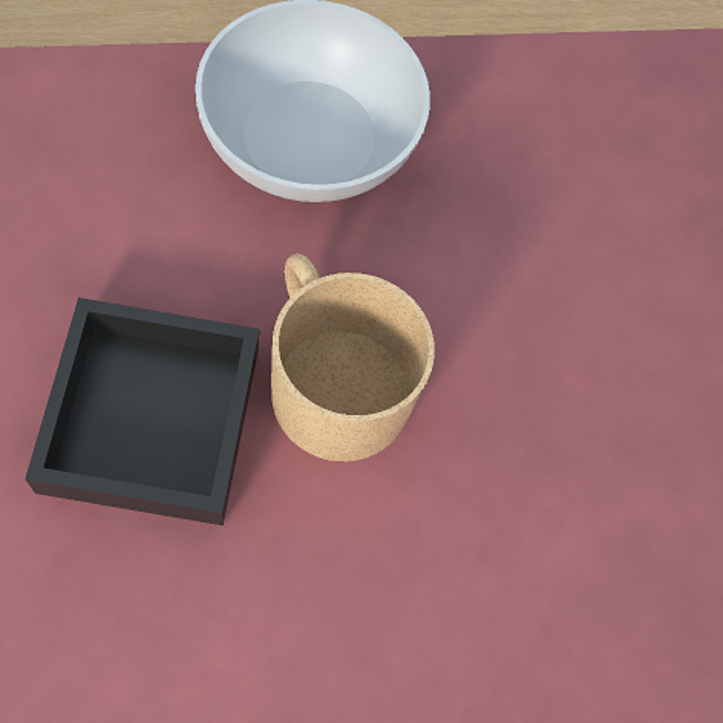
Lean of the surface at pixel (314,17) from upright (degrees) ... 13
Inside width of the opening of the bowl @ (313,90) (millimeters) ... 127
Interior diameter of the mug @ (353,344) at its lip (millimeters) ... 72
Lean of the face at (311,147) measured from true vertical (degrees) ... 90
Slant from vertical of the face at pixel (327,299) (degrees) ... 1
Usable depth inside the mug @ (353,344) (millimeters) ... 60
